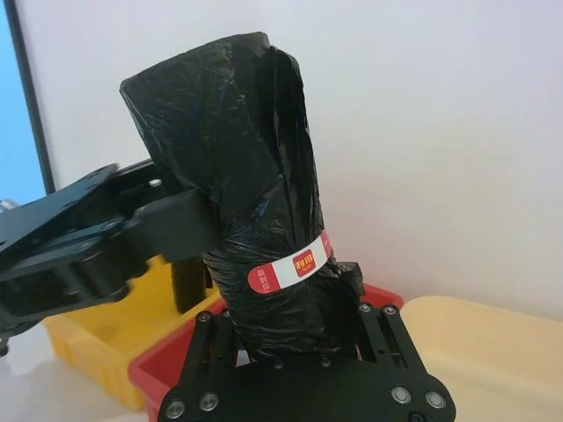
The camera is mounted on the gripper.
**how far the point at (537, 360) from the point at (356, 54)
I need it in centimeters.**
Around 37.3 centimeters.

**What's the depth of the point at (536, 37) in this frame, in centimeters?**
About 29.1 centimeters.

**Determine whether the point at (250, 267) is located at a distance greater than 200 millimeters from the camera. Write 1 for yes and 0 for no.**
0

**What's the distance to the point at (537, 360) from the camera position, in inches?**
It's about 13.6 inches away.

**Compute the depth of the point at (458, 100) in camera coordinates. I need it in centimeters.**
About 34.0 centimeters.

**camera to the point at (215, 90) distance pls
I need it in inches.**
3.6 inches from the camera.

